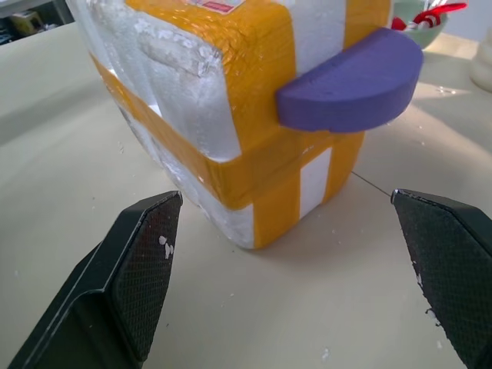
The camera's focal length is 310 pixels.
Q: Please report the distance between the lens and the purple handle. (in cm) Answer in a sentence.
A: The distance between the lens and the purple handle is 16.5 cm.
Q: Give an estimate of the overall length of the purple handle. (in cm) Answer in a sentence.
A: From one end to the other, the purple handle is roughly 8.5 cm.
